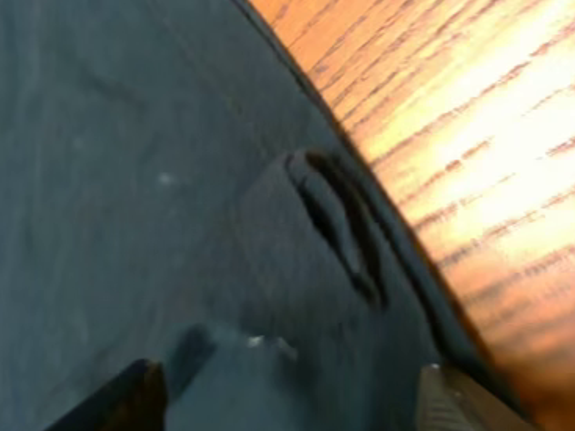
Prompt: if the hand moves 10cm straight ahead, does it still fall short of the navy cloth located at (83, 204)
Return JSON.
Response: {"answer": false}

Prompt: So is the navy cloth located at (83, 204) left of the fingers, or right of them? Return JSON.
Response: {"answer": "left"}

